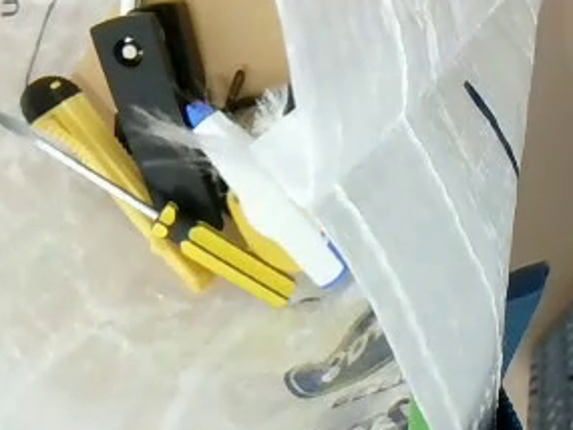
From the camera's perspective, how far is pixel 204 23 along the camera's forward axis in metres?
0.29

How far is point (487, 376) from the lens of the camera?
4.13 inches

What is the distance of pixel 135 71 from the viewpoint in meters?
0.27

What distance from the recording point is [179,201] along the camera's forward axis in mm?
278
